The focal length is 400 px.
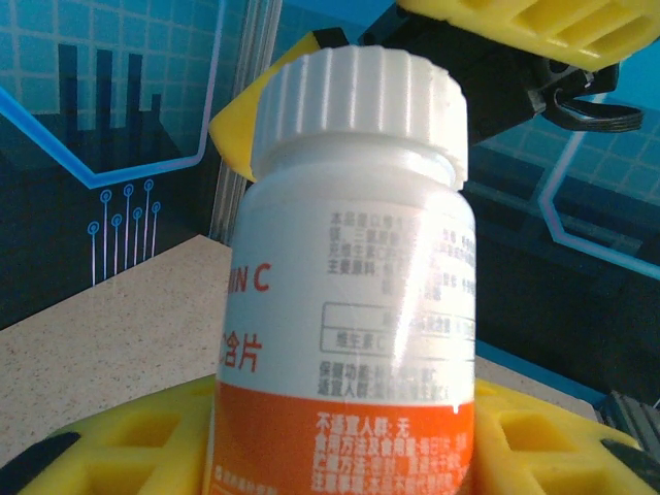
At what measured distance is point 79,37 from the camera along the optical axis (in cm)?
39.4

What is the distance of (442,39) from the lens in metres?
0.13

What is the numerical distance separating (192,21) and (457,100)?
56.5 centimetres

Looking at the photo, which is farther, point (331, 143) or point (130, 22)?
point (130, 22)

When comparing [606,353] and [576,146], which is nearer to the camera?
[576,146]

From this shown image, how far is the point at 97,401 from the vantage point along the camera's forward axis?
387 mm

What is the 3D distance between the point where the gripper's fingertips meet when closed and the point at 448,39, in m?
0.12

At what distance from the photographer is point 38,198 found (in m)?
0.42

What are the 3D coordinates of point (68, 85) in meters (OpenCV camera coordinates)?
(-0.265, -0.164, 0.402)

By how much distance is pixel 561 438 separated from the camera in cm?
6.6

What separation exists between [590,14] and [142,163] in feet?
1.83

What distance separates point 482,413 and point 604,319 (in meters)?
0.67

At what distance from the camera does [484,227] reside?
24.71 inches

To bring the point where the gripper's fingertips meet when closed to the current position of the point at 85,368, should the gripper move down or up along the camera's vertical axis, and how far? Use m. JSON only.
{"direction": "down", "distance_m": 0.093}

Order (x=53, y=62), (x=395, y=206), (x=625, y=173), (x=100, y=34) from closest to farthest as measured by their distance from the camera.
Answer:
(x=395, y=206)
(x=53, y=62)
(x=100, y=34)
(x=625, y=173)

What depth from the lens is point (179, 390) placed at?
0.08 metres

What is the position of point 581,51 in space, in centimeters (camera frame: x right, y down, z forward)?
(5.0, -3.9, 7.8)

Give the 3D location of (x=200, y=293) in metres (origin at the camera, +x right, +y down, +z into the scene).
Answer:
(-0.188, 0.068, 0.584)

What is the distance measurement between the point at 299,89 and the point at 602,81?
126mm

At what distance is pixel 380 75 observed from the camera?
6.0 centimetres

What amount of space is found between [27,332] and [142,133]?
27.0cm

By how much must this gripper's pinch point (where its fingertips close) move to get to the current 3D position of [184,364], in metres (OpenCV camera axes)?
(-0.168, 0.100, 0.364)

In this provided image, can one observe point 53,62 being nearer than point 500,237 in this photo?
Yes

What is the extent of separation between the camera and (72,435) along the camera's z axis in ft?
0.21

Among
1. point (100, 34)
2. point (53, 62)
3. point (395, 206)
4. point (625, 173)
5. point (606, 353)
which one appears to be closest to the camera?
point (395, 206)

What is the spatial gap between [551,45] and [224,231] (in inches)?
28.96

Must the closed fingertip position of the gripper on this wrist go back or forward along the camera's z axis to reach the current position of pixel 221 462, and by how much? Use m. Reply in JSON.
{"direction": "back", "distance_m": 0.038}
